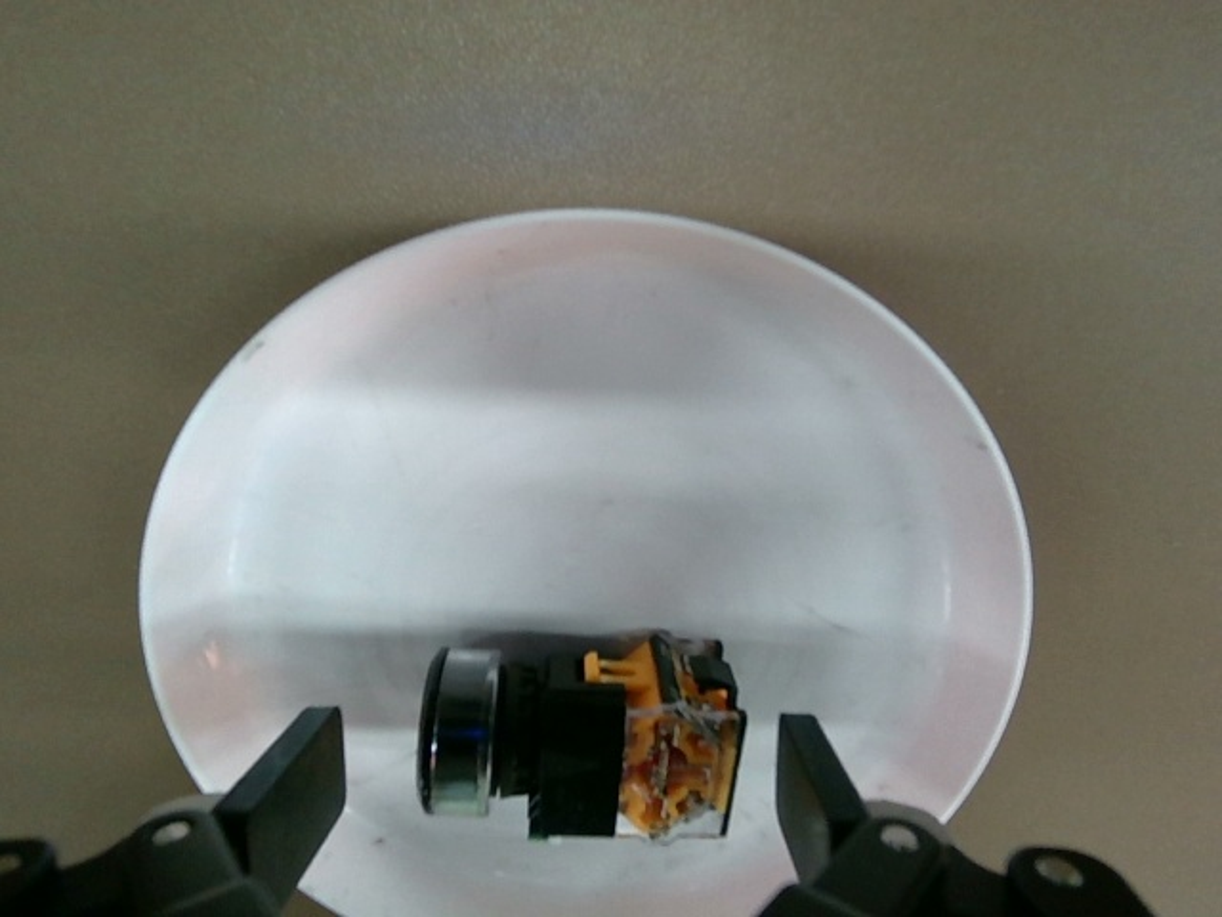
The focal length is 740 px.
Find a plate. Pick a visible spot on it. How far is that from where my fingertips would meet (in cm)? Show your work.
Where the fingertips would meet: at (567, 730), depth ≈ 16.4 cm
Plate: at (558, 421), depth ≈ 15.7 cm
Forward = object depth - fingertip depth = 15.7 - 16.4 = -0.7 cm
Right of the fingertips ≈ -0.1 cm
Down from the fingertips ≈ -6.8 cm
Distance = sqrt(forward^2 + right^2 + down^2) = sqrt((-0.7)^2 + (-0.1)^2 + (-6.8)^2) = 6.8 cm
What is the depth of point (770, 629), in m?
0.176
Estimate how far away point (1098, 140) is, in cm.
14.3
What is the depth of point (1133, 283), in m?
0.153
